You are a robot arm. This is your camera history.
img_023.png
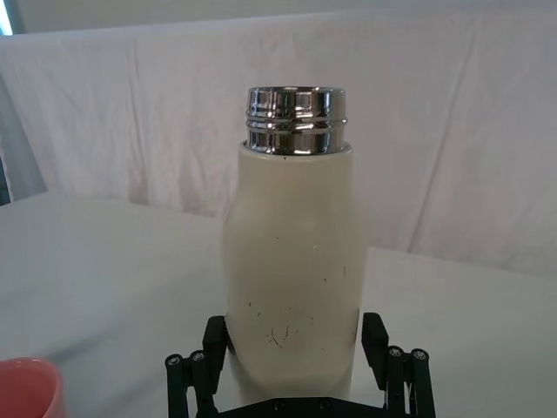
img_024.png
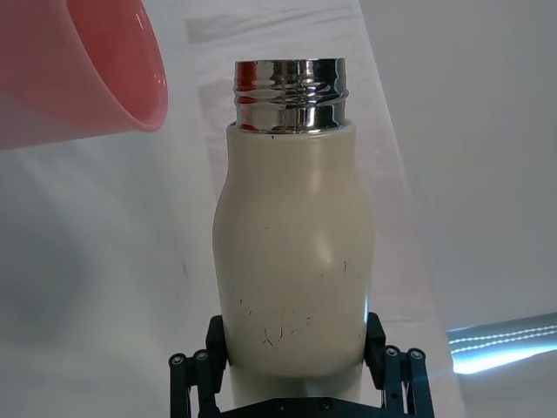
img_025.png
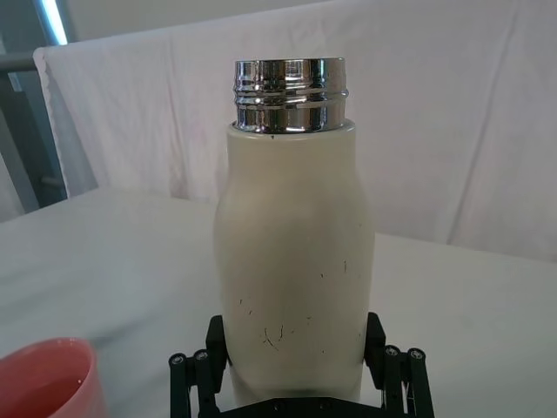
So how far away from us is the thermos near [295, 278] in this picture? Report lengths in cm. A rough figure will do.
12

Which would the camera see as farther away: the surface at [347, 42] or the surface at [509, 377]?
surface at [347, 42]

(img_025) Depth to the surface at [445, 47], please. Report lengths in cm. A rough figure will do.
41

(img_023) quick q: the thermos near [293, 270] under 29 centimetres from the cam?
Yep.

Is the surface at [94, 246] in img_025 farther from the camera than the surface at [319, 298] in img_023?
Yep.

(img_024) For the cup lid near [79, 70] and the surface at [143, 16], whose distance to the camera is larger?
surface at [143, 16]

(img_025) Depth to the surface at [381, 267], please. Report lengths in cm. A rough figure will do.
41

